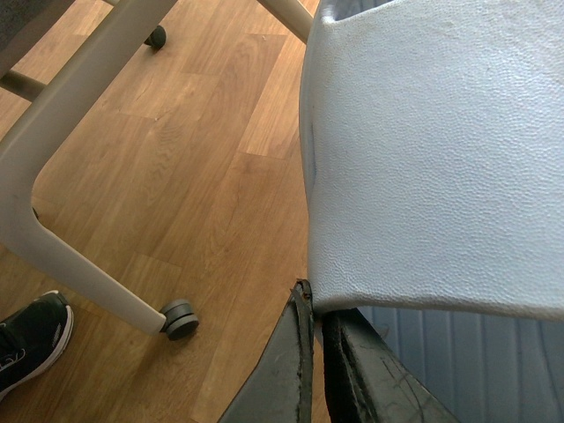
distance from camera to point 411,284	0.070 m
line length point 104,225 to point 411,284	0.724 m
point 19,342 observed depth	0.556 m
